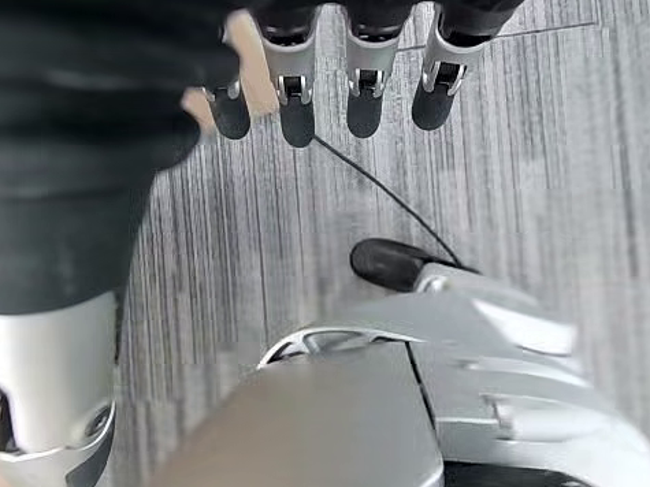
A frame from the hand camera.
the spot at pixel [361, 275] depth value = 24.8 in
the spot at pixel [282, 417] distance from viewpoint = 4.2 in
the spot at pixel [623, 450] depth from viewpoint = 5.9 in
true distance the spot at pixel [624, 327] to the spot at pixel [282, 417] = 25.3 in
